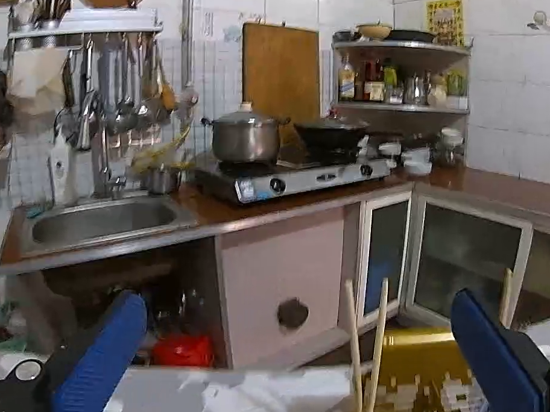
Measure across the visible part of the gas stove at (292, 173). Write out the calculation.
Physical size ≈ 78.5 cm
Opposite edges: (194, 181), (390, 167)
Size in pixels = √((390 − 194)² + (181 − 167)²) = 196 px
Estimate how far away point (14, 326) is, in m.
0.897
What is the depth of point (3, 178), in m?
1.058
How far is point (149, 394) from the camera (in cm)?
38.0
